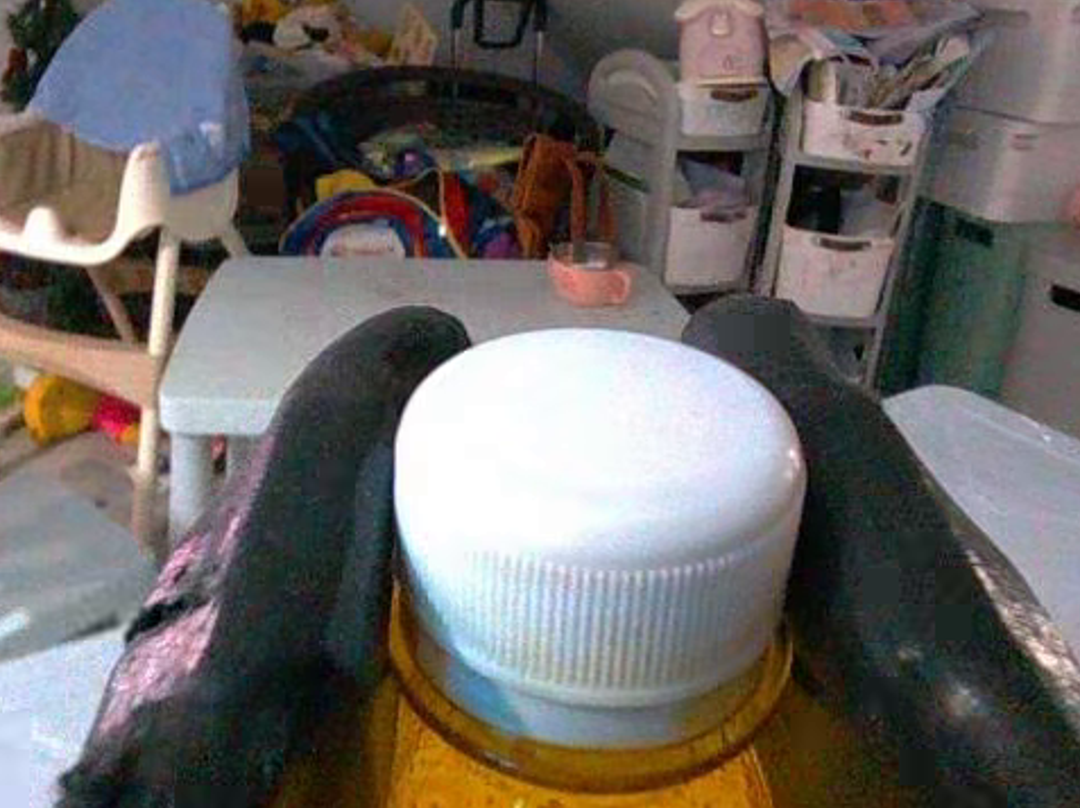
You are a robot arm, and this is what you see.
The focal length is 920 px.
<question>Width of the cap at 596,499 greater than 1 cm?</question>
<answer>Yes</answer>
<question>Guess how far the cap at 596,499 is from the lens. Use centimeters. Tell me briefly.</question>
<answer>The z-distance from the camera to the cap at 596,499 is 5.8 cm.</answer>
